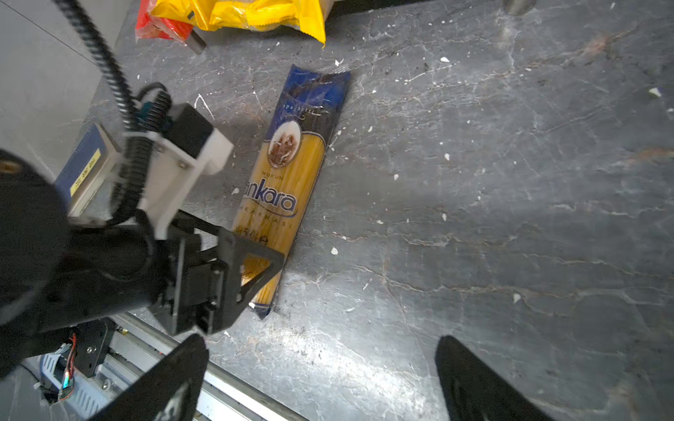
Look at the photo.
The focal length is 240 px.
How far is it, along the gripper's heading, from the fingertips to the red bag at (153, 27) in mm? 323 mm
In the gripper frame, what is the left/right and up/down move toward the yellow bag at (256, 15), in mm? 61 mm left, then 143 mm up
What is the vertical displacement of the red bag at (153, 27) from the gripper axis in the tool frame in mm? 151 mm up
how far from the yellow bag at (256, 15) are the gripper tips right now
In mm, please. 272 mm
